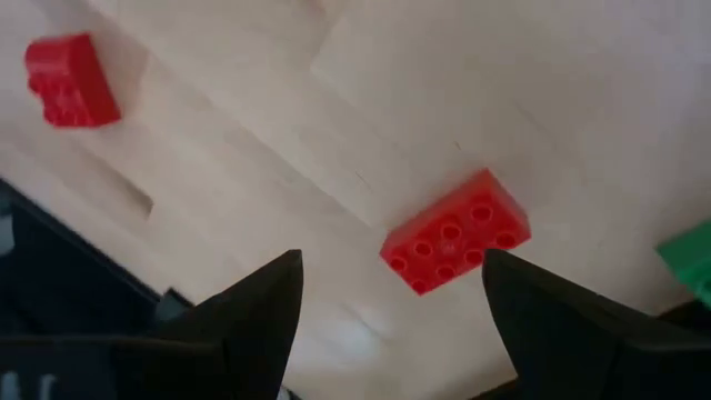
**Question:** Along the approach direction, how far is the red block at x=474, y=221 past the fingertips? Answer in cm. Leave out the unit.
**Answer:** 4.0

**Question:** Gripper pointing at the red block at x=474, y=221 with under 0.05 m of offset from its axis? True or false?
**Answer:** true

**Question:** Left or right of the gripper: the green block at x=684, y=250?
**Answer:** right

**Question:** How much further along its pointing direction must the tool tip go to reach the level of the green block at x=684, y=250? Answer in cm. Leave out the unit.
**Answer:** 3.0

